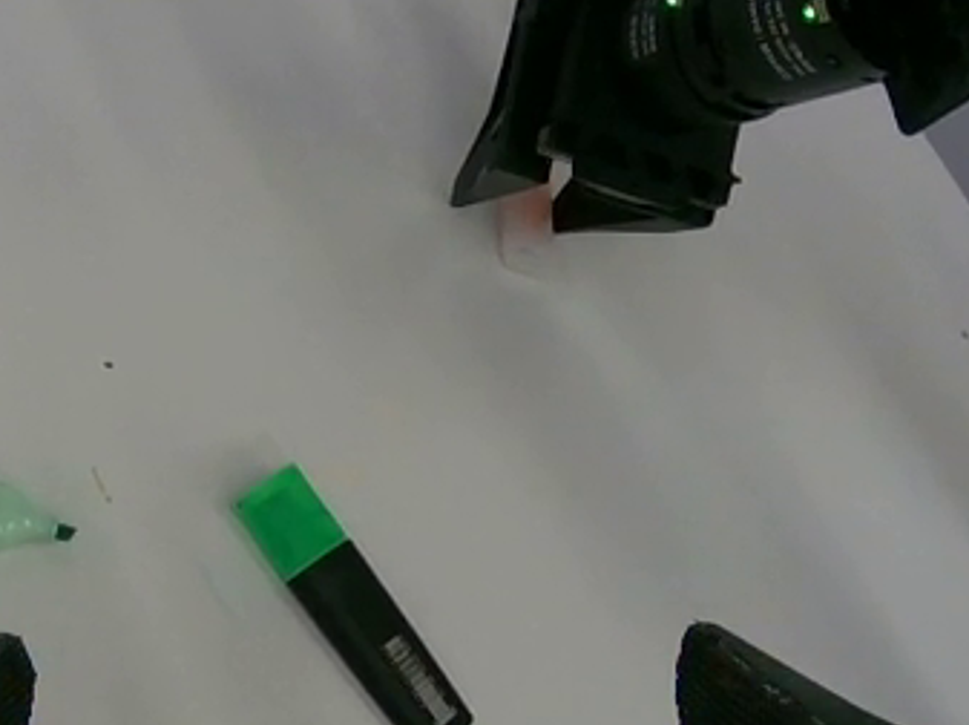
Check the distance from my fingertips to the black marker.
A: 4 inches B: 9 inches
B
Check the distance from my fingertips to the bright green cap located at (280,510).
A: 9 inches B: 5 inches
A
